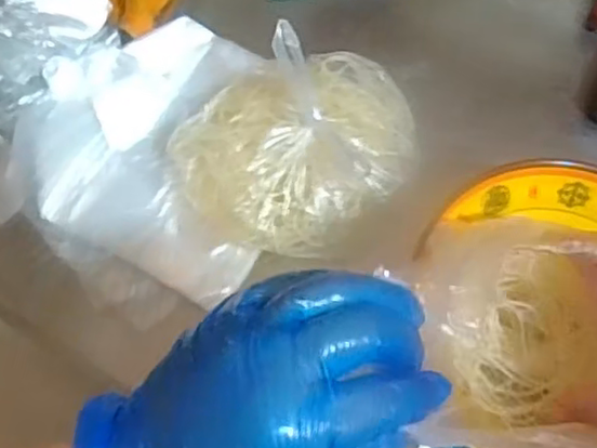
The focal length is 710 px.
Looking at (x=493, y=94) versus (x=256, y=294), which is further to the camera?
(x=493, y=94)

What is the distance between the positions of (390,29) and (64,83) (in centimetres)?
28.1

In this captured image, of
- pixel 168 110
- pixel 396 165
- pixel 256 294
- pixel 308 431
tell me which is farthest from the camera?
pixel 168 110

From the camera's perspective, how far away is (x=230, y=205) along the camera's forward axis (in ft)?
1.599

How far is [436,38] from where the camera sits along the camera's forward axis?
2.047ft

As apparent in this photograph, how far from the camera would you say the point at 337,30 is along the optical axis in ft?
2.038

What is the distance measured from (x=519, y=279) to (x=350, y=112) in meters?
0.174

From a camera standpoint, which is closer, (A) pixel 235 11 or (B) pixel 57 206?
(B) pixel 57 206

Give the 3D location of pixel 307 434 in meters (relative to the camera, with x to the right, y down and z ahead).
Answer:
(0.004, 0.068, 0.240)

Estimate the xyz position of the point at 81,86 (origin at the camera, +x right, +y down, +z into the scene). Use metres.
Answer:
(-0.168, -0.108, 0.555)

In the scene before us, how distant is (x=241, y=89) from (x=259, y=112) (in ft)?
0.097

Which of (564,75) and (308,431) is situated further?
(564,75)

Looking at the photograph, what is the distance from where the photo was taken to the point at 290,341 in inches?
9.92

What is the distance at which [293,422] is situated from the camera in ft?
0.794

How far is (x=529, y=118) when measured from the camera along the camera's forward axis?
0.591 m

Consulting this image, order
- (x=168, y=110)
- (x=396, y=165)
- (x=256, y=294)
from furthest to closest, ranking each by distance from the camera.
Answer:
1. (x=168, y=110)
2. (x=396, y=165)
3. (x=256, y=294)

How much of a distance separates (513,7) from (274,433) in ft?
1.720

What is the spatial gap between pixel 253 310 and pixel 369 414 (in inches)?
2.17

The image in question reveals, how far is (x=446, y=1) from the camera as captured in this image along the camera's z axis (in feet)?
2.092

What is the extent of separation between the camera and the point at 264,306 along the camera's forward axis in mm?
265

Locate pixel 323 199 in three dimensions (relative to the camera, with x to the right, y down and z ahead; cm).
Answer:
(1.8, -1.8, 48.7)

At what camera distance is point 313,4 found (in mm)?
634

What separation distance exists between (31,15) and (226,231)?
0.231m
